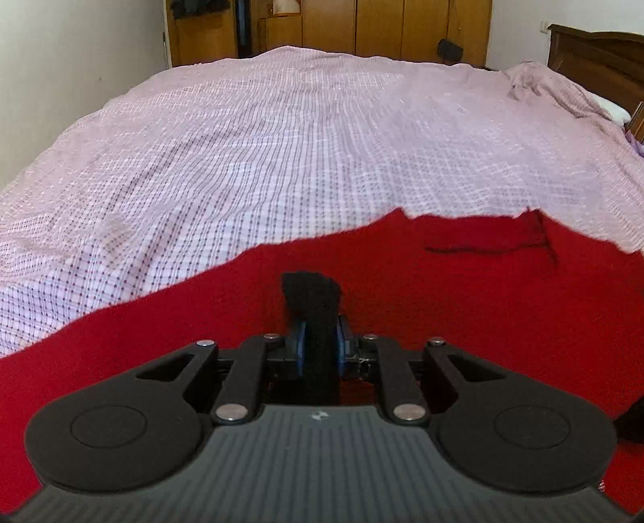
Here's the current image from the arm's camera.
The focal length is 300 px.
Question: How far away does pixel (211, 292) sit from the point where this was shot? Write numbers in words.
Answer: Nineteen centimetres.

Question: In this picture, how far from the camera is pixel (229, 66)? Write numbers in words.
Answer: Eighty-nine centimetres.

Question: If I drew a straight line from pixel (247, 219) to pixel (101, 282), how long would it be? Write numbers in words.
Answer: Thirteen centimetres.

